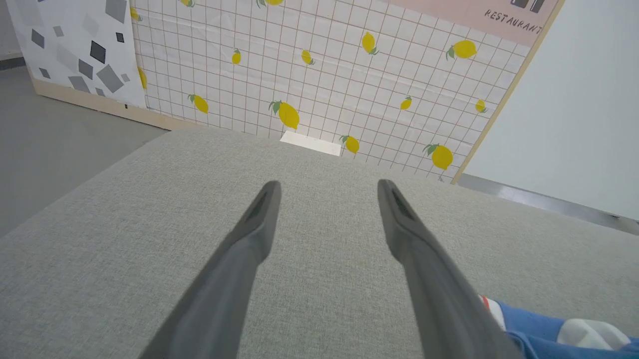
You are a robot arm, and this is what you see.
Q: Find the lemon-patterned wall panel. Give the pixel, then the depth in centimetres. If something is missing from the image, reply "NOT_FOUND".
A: [324, 75], 82 cm
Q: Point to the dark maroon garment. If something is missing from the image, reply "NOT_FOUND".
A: NOT_FOUND
